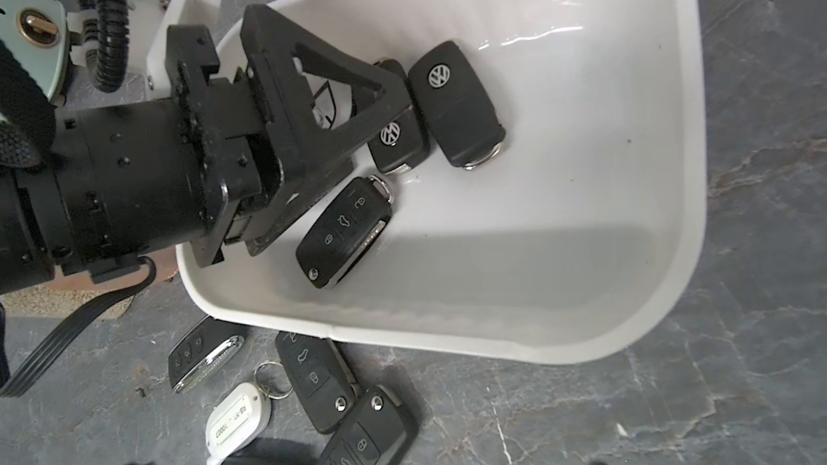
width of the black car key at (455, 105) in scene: 33 mm
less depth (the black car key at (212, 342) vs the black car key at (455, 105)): the black car key at (455, 105)
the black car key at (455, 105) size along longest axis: 66 mm
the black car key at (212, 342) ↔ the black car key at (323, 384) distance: 91 mm
